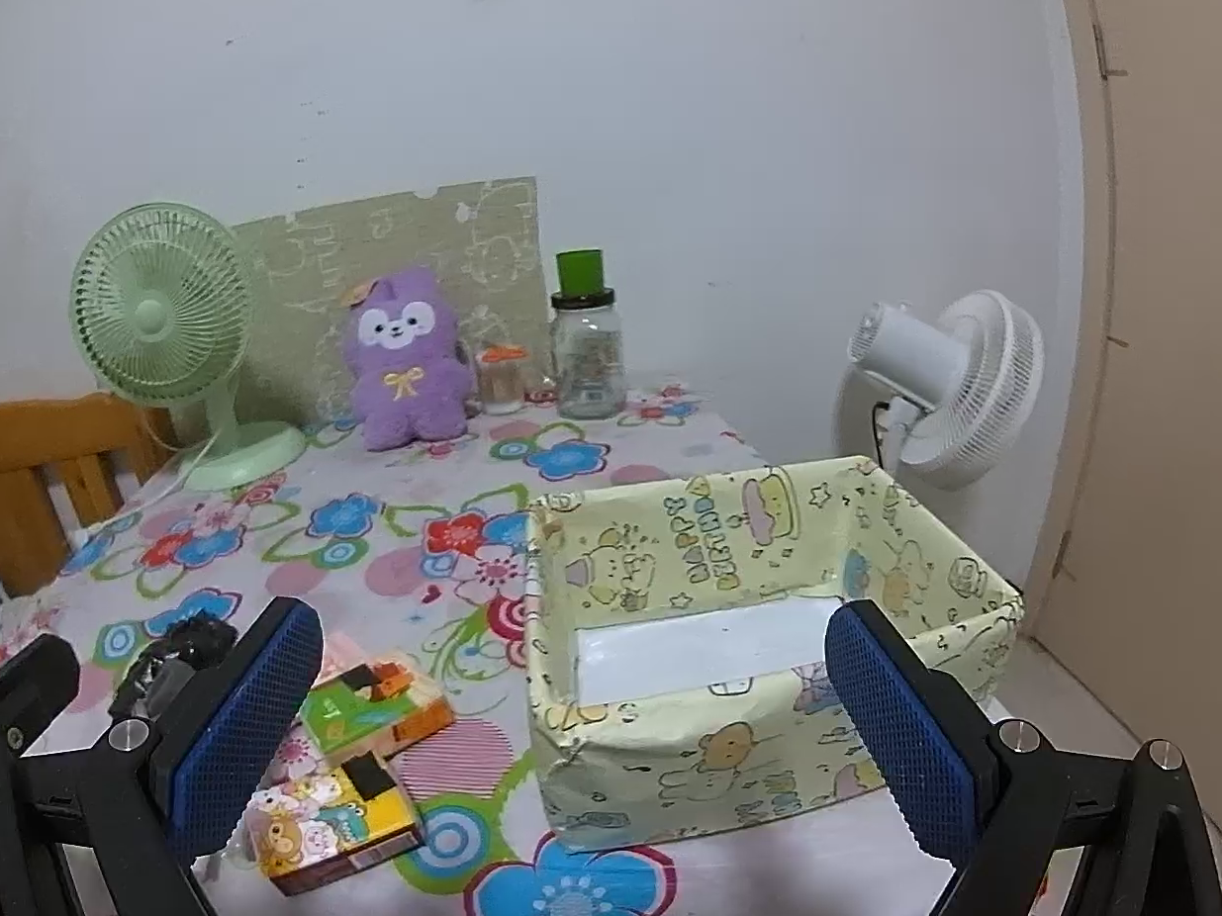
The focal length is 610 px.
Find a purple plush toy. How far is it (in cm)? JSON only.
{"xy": [415, 384], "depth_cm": 66.2}
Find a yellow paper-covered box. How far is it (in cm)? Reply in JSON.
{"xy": [705, 759], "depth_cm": 17.9}
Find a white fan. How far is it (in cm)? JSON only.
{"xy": [964, 375], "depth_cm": 68.8}
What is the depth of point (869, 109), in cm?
75.0
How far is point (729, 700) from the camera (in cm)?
17.7
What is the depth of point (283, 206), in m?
0.69
